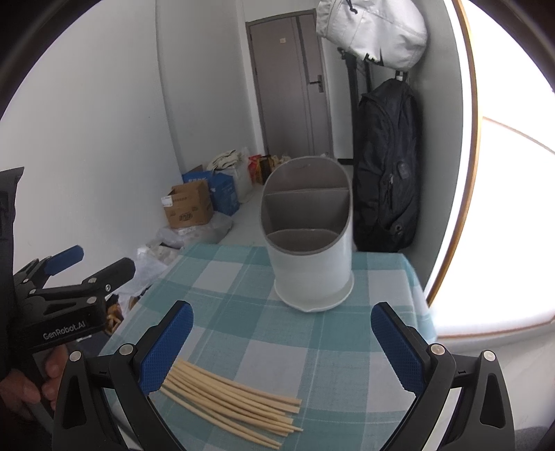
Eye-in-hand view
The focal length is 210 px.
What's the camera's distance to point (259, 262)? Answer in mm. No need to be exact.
Estimated at 380 mm.
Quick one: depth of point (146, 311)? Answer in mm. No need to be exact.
I'd say 294 mm.
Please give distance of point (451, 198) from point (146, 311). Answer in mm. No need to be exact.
Straight line: 539 mm.
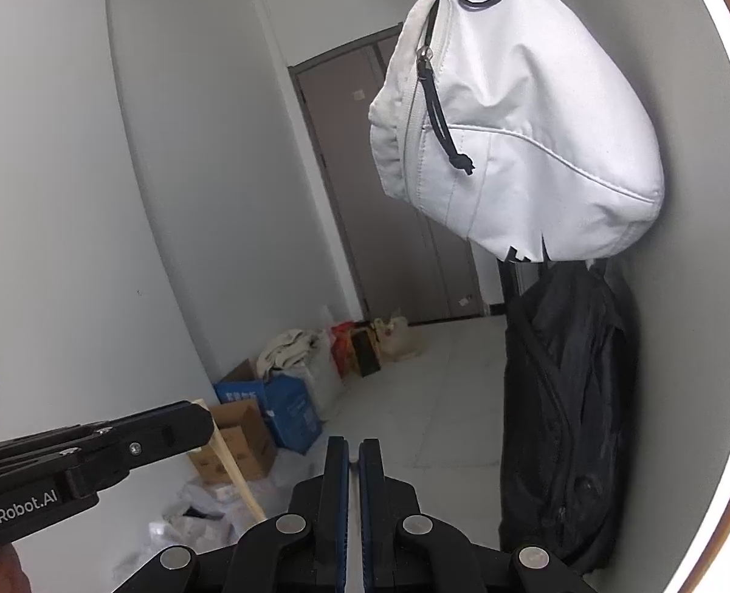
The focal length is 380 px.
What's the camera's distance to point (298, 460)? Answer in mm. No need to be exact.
Estimated at 1260 mm.
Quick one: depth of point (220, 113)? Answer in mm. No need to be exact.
I'd say 1698 mm.
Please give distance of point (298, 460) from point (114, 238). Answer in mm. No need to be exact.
Straight line: 1038 mm.
